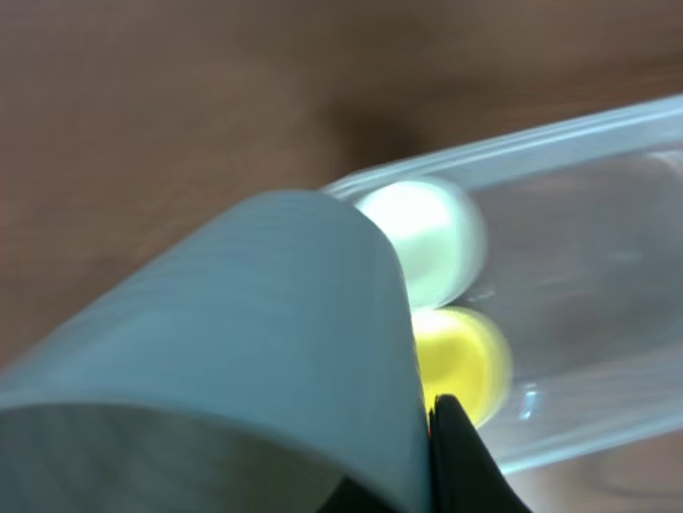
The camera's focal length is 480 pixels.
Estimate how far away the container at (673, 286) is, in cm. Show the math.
Physical size ≈ 25.6 cm
Edge pixels: (584, 118), (655, 432)
Size in the image = √((655 - 584)² + (432 - 118)²) = 322 px
Distance from the camera = focal length × physical size / size in the image = 480 × 25.6 / 322 = 38.2 cm
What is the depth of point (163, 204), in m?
0.355
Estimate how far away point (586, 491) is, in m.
0.369
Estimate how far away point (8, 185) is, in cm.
34.8
